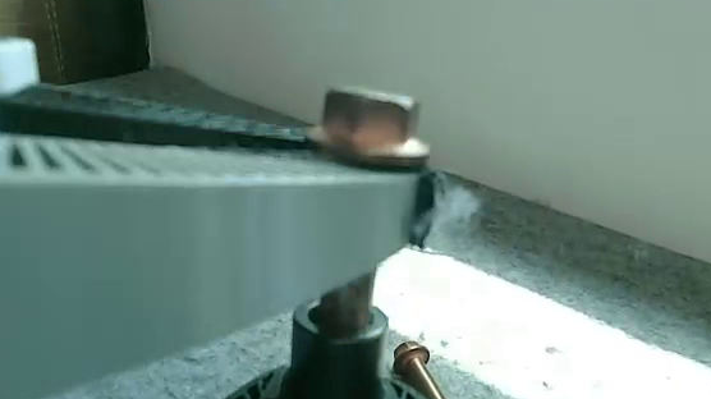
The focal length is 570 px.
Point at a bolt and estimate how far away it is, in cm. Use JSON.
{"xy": [368, 127], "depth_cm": 9.7}
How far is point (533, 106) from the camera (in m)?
0.462
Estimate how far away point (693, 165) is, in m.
0.410
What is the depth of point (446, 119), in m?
0.515
